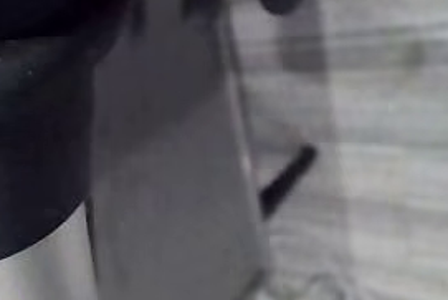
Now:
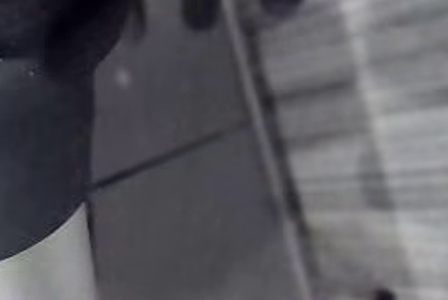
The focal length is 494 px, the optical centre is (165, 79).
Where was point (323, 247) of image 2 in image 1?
[258, 108]
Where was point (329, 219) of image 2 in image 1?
[266, 81]
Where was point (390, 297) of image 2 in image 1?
[314, 152]
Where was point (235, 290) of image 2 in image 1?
[176, 138]
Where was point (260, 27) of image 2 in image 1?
out of view
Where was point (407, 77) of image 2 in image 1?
out of view
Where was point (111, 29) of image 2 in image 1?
on the gripper
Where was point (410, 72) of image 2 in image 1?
out of view
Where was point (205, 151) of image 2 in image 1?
out of view
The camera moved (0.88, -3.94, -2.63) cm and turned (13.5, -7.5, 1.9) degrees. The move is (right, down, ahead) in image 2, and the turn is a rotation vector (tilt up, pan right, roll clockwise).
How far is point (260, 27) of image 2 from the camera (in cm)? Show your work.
In image 1: out of view, so can't triangulate
Estimated depth ≈ 76.5 cm
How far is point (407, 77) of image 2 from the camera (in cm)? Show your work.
In image 1: out of view, so can't triangulate
Estimated depth ≈ 63.0 cm
